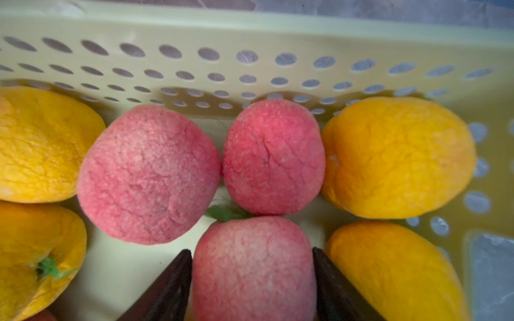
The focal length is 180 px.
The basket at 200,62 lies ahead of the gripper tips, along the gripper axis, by 2.4 centimeters.
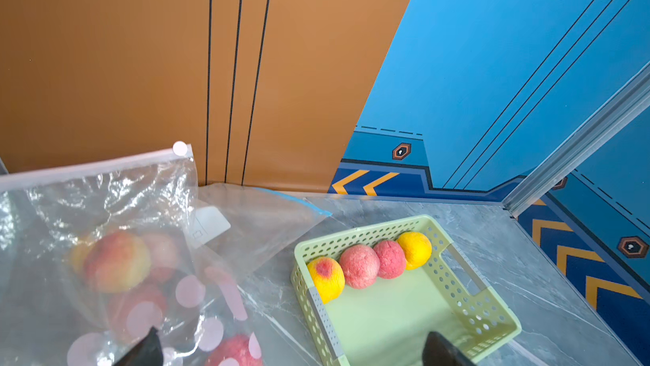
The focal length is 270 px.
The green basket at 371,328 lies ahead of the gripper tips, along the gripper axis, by 22.0 centimeters.
